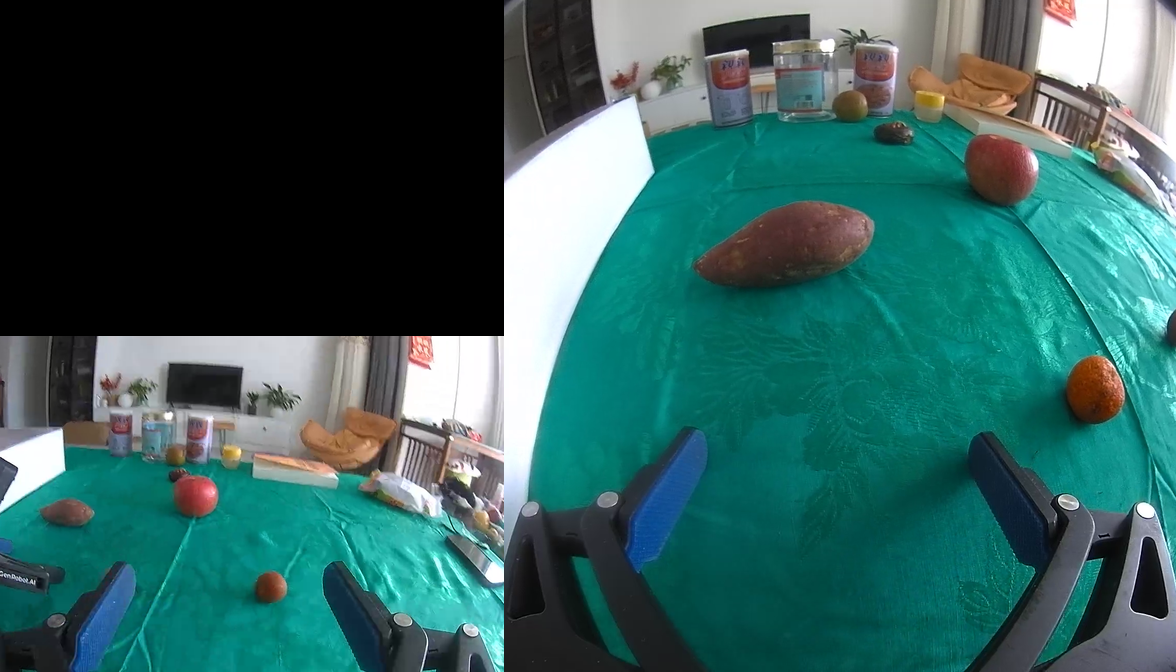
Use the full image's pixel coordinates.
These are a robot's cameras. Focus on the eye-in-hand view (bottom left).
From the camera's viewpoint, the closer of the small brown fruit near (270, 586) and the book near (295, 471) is the small brown fruit.
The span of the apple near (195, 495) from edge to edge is 7 cm.
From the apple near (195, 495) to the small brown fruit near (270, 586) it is 19 cm.
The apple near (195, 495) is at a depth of 39 cm.
